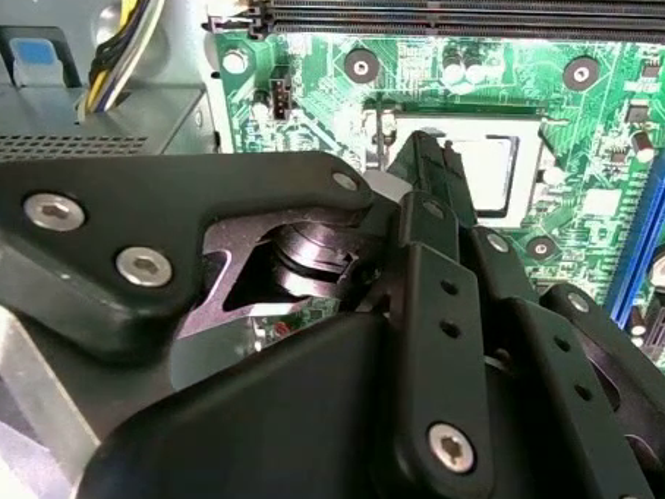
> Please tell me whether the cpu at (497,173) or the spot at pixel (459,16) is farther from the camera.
The cpu at (497,173)
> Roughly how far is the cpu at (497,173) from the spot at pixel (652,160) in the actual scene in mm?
59 millimetres
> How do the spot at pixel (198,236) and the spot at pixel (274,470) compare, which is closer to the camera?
The spot at pixel (274,470)
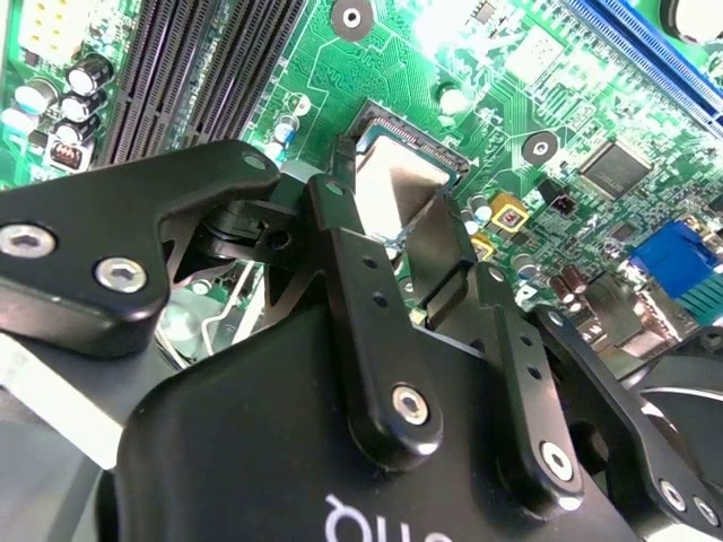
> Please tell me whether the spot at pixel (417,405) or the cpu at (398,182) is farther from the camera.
The cpu at (398,182)
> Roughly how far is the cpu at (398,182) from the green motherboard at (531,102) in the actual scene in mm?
49 millimetres
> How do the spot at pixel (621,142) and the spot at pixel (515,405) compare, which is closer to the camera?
The spot at pixel (515,405)
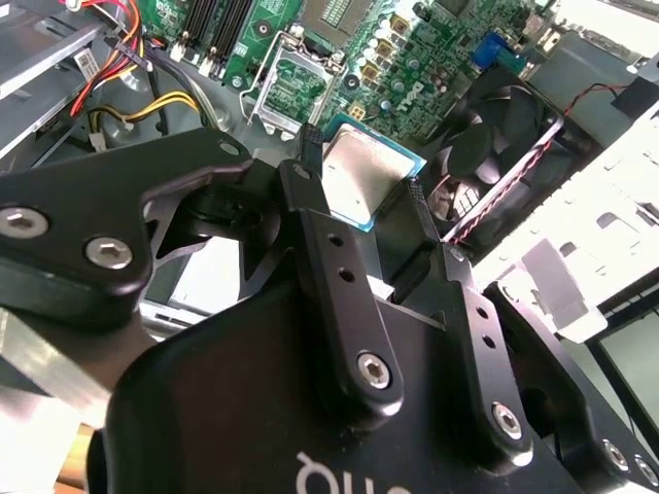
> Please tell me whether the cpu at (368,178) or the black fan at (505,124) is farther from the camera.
The black fan
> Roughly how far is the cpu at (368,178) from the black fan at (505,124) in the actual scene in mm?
127 millimetres
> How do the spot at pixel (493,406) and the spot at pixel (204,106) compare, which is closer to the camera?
The spot at pixel (493,406)
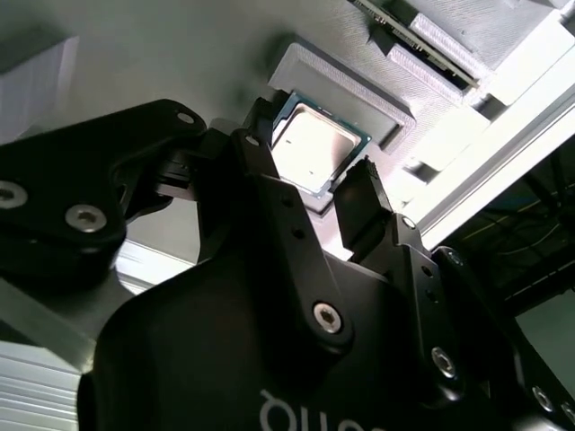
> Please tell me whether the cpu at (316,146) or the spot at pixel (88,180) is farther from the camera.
The cpu at (316,146)
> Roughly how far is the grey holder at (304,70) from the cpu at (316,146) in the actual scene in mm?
30 millimetres
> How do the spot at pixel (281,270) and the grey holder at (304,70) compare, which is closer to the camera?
The spot at pixel (281,270)
